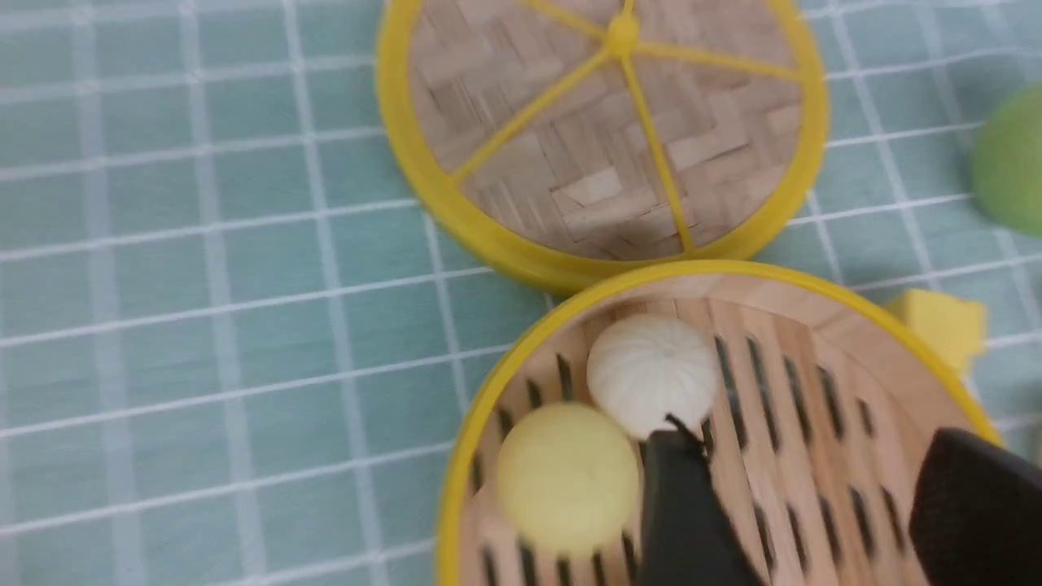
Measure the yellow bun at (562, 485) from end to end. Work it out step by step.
Actual size ≈ 5.2 cm
Endpoints: (530, 541), (604, 416)
Size in the image = √((604 - 530)² + (541 - 416)²) = 145 px
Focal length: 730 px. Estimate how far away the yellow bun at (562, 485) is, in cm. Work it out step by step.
Distance from the camera = focal length × actual size / size in the image = 730 × 5.2 / 145 = 26.2 cm
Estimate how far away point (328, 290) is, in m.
0.337
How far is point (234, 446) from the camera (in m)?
0.314
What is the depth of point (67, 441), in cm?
30.8
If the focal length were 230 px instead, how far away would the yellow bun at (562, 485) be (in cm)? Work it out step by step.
Distance from the camera = focal length × actual size / size in the image = 230 × 5.2 / 145 = 8.2 cm
